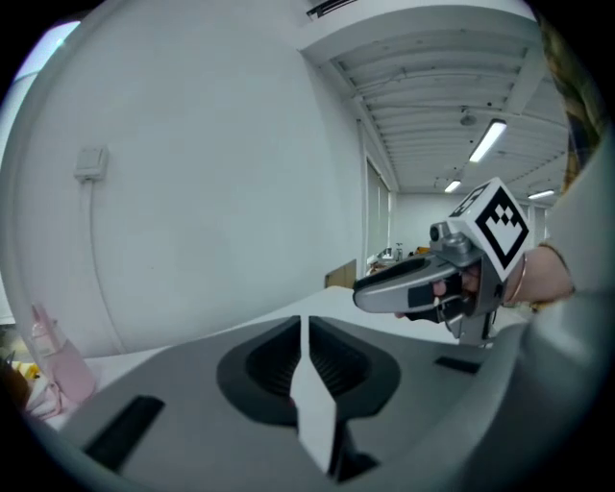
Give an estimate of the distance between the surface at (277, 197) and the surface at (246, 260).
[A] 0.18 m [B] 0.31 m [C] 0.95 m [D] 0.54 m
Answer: [B]
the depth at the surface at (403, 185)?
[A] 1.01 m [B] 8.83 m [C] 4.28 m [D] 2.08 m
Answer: [C]
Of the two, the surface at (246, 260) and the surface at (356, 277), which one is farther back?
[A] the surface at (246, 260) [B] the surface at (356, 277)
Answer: [B]
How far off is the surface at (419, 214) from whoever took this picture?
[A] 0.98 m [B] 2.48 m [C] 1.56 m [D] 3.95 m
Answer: [D]
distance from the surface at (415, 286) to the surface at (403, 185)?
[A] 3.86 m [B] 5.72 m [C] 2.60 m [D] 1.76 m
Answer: [B]
